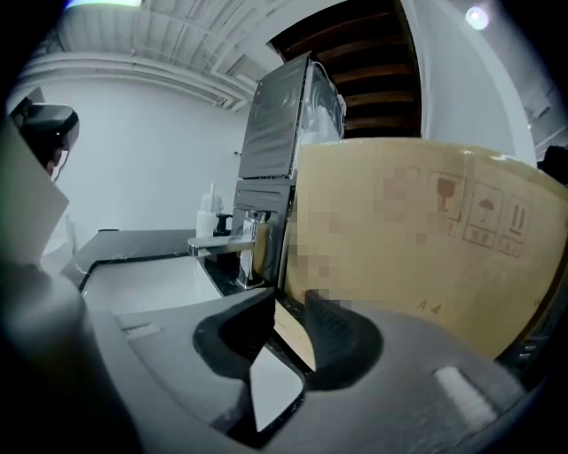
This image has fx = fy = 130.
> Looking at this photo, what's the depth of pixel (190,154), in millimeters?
Around 1765 mm.
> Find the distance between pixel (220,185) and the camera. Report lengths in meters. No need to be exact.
Around 2.27 m.
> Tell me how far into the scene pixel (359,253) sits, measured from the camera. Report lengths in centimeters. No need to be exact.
Around 18 cm.
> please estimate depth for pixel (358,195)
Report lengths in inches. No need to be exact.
Around 7 in.
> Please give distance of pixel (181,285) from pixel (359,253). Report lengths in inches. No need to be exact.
Around 19 in.
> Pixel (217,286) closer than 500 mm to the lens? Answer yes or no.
Yes.
